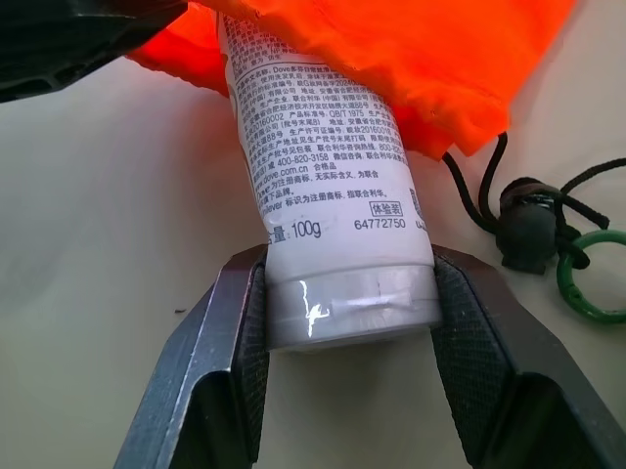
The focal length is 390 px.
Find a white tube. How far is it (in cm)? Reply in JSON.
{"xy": [323, 187], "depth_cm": 8.0}
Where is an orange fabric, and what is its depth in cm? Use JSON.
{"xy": [411, 59], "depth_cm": 10.1}
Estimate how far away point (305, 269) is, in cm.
7.6
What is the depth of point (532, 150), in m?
0.115
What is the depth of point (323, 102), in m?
0.087
